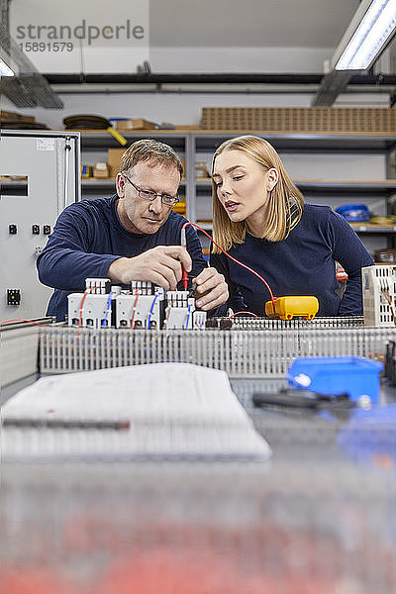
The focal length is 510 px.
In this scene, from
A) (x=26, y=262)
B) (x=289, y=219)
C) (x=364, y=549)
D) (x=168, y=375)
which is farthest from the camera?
(x=26, y=262)

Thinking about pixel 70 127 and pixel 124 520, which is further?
pixel 70 127

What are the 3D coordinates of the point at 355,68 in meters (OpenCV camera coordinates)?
(1.23, -1.78, 3.95)

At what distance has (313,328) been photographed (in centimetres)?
109

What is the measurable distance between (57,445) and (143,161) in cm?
148

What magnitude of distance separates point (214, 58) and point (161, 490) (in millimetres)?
5247

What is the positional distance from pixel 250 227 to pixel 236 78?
3.22 m

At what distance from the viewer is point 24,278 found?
364cm

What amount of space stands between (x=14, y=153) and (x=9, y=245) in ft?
2.24

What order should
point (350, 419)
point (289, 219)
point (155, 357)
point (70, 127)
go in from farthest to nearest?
point (70, 127)
point (289, 219)
point (155, 357)
point (350, 419)

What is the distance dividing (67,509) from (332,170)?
497 centimetres

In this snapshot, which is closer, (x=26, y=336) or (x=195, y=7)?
(x=26, y=336)

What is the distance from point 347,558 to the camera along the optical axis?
1.16ft

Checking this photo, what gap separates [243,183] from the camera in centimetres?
187

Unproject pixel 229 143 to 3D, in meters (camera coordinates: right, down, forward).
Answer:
(0.12, -0.58, 1.91)

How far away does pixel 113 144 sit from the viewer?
4676 millimetres

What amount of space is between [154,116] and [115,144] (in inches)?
23.3

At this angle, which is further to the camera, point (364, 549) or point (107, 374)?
point (107, 374)

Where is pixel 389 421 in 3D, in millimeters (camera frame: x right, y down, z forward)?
(201, 130, 530)

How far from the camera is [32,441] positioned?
470 mm

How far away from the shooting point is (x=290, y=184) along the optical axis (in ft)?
6.56

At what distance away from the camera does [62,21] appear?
438 cm

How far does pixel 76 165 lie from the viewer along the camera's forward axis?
3750 millimetres
